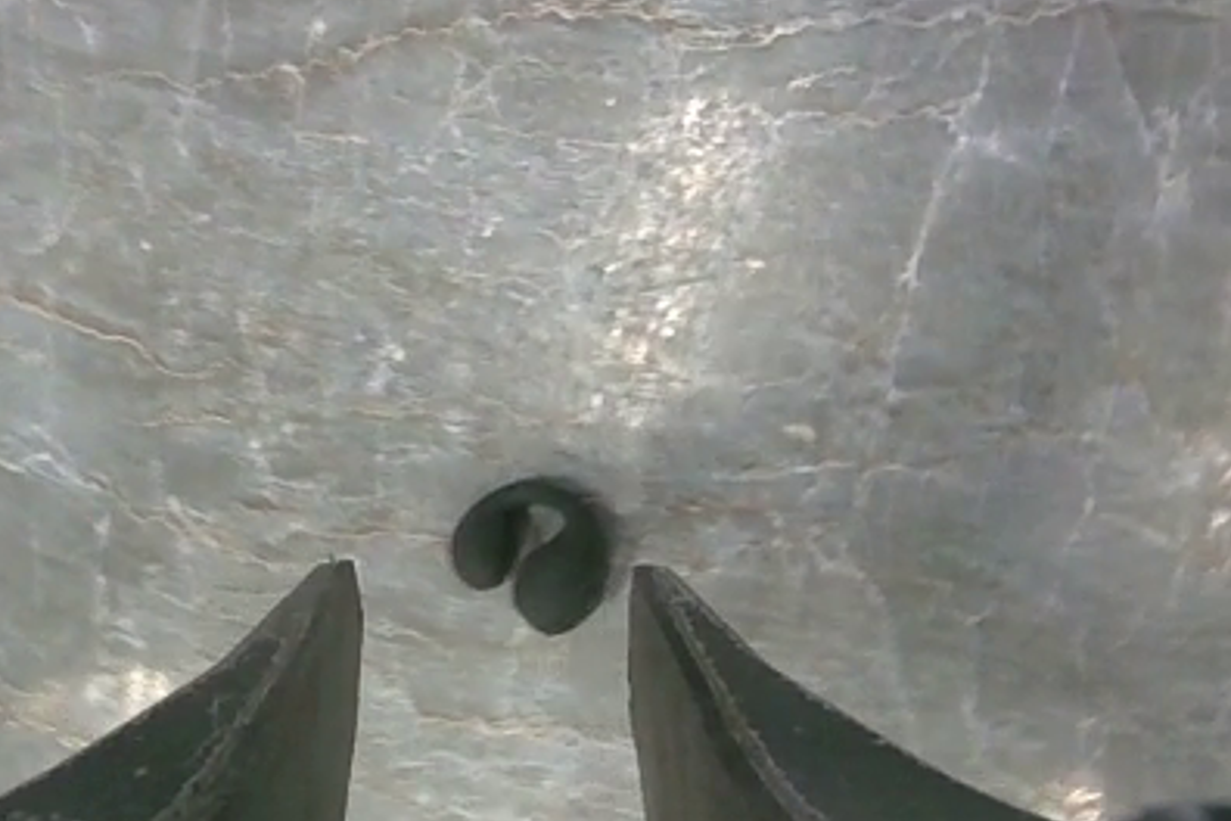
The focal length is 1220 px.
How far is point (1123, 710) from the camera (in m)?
0.173
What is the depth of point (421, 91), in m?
0.202
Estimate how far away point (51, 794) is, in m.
0.082
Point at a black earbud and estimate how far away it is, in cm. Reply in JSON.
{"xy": [539, 530], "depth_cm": 20.6}
